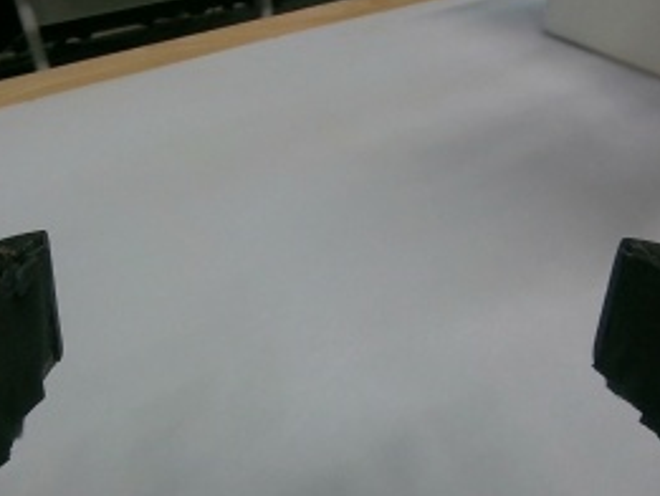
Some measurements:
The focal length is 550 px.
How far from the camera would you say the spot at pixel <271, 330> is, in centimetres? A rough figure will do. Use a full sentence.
Along the camera's viewing axis, the spot at pixel <271, 330> is 22 centimetres out.
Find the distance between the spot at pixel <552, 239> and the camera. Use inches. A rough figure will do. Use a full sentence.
The spot at pixel <552, 239> sits 11 inches from the camera.
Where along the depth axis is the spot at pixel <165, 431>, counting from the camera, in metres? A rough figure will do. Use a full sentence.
From the viewpoint of this photo, the spot at pixel <165, 431> is 0.18 metres away.
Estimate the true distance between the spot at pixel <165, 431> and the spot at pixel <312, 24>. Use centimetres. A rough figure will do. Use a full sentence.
The distance from the spot at pixel <165, 431> to the spot at pixel <312, 24> is 45 centimetres.
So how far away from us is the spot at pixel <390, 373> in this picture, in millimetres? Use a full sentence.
From where the picture was taken, the spot at pixel <390, 373> is about 206 millimetres away.
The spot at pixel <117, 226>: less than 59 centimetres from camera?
Yes
